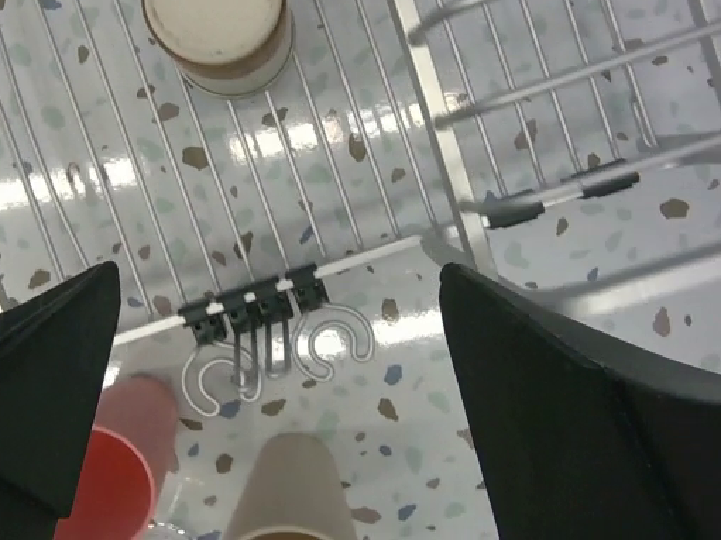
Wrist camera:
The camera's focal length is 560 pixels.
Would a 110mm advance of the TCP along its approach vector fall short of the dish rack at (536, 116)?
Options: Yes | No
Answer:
Yes
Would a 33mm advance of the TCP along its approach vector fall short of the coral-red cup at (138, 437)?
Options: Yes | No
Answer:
No
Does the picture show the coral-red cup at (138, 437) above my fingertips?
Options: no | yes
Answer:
no
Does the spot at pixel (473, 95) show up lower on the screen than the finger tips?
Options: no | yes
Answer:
no
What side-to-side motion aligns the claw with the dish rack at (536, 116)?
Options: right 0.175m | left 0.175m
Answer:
right 0.175m
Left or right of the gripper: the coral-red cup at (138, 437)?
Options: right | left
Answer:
left
